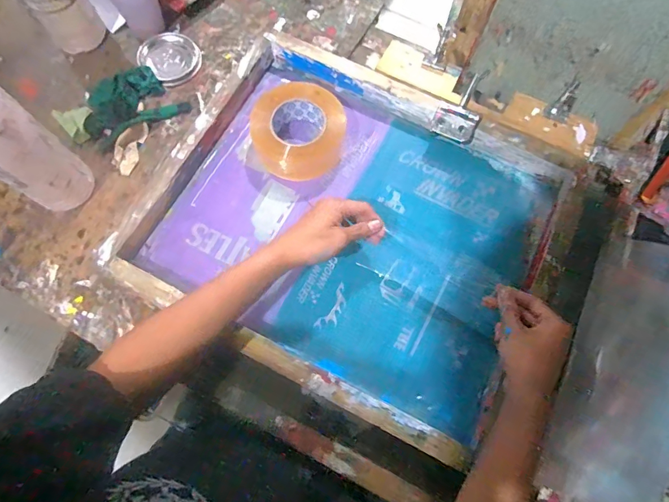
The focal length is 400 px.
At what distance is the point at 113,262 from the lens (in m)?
0.523

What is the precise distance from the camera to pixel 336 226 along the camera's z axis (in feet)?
1.554

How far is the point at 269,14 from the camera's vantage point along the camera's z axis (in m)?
0.693

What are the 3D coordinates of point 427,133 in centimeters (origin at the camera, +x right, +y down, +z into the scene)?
(14.3, -18.1, 62.1)

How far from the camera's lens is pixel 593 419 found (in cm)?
47.8

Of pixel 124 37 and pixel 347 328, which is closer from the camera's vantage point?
pixel 347 328

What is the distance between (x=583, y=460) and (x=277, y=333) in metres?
0.397

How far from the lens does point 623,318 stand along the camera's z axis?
498 mm

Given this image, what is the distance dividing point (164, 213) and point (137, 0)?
0.361m

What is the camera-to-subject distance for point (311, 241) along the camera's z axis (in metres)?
0.463

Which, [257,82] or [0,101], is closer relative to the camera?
[0,101]

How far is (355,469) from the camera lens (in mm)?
487

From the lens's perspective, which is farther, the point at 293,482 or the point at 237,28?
the point at 237,28

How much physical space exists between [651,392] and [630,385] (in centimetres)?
2.0

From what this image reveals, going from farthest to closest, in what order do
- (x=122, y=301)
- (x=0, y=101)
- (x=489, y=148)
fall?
(x=489, y=148) → (x=122, y=301) → (x=0, y=101)

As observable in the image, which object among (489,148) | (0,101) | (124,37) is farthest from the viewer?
(124,37)

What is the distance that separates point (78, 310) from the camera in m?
0.543

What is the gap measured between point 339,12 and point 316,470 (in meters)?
0.711

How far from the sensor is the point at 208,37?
2.204ft

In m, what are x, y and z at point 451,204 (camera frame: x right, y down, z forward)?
(0.171, -0.067, 0.587)

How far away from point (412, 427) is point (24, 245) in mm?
579

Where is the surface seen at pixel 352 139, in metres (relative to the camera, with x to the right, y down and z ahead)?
(0.028, -0.172, 0.624)

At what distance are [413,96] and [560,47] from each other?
249 millimetres
